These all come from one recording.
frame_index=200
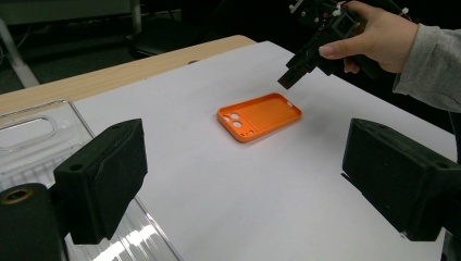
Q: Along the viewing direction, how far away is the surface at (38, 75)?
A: 1.330 m
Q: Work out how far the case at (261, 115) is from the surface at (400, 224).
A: 0.349 m
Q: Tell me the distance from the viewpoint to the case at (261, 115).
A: 0.415 m
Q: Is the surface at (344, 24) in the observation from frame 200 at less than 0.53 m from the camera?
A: yes
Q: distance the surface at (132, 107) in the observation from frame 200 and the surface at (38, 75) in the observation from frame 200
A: 1.366 m
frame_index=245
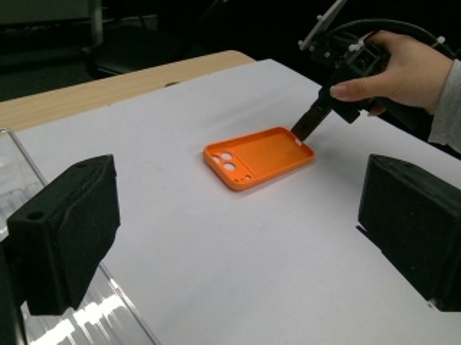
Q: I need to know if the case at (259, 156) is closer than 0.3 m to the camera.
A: no
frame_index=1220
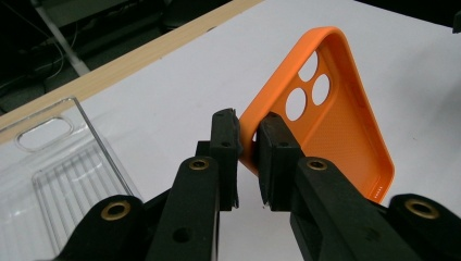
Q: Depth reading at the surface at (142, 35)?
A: 1.682 m
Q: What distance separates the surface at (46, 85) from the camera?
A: 1.409 m
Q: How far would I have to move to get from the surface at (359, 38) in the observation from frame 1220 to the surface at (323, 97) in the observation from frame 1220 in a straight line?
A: 0.175 m
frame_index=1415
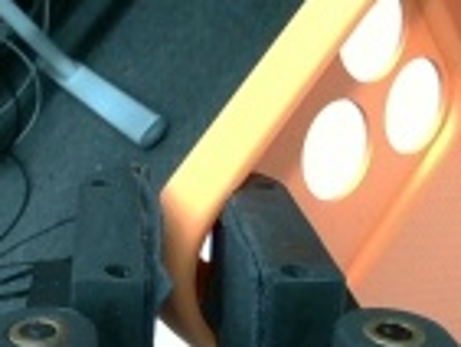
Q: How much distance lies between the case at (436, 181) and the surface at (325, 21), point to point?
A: 0.061 m
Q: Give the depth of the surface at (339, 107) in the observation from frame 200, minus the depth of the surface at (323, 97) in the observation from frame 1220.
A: 0.158 m
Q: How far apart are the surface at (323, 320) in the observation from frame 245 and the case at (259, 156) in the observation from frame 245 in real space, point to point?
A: 0.215 m
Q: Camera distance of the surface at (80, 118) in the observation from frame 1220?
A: 0.335 m
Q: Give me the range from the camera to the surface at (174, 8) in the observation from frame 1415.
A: 1.564 m
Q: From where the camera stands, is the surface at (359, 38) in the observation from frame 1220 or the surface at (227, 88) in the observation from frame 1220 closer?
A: the surface at (227, 88) in the observation from frame 1220
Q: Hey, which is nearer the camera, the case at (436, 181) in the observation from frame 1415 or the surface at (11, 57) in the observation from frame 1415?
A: the case at (436, 181) in the observation from frame 1415
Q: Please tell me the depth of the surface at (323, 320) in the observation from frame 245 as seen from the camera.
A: 0.272 m
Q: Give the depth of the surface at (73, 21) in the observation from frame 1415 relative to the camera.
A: 1.762 m
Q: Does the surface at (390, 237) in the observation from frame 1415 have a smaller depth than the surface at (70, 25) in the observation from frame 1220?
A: yes
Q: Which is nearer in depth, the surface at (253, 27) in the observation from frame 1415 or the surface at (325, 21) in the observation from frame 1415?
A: the surface at (325, 21) in the observation from frame 1415
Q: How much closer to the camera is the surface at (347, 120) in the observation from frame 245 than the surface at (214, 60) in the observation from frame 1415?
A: 1.013 m
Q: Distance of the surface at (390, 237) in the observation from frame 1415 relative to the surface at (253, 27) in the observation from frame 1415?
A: 1.274 m
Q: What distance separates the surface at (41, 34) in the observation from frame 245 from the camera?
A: 1.838 m
